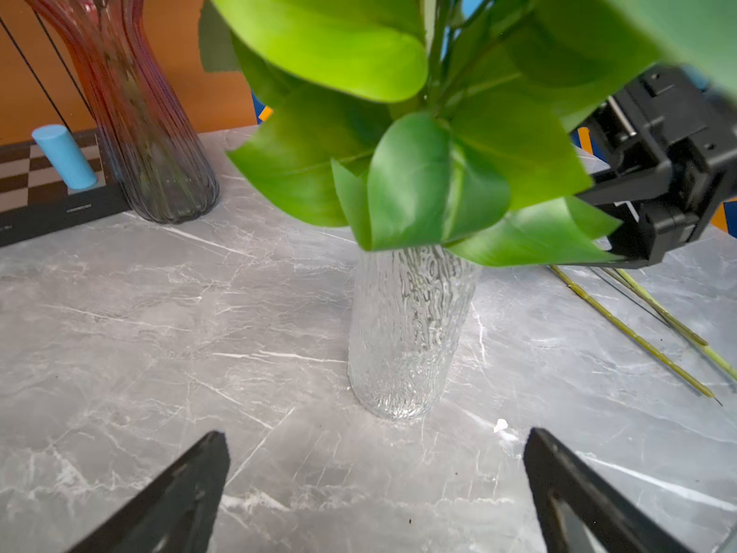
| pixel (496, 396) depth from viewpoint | 10.4 inches |
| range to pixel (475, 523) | 8.2 inches |
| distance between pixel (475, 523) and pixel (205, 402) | 8.6 inches |
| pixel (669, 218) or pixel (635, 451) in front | pixel (669, 218) |
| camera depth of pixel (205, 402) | 10.0 inches |
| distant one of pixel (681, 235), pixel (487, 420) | pixel (487, 420) |
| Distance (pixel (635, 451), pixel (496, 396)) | 4.3 inches |
